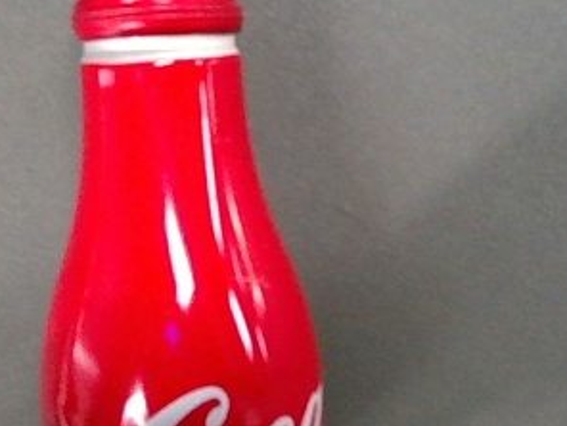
So which is further, pixel (405, 388) or pixel (92, 41)? Return JSON. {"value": "pixel (405, 388)"}
If I'm looking through this camera, how far away is pixel (318, 190) (cm)? Return JSON. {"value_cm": 15.8}
Find the distance between pixel (52, 135) and the camera. In cm, please. Return JSON. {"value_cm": 15.3}
Is pixel (179, 158) more distant from the camera than 5cm? Return JSON. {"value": true}
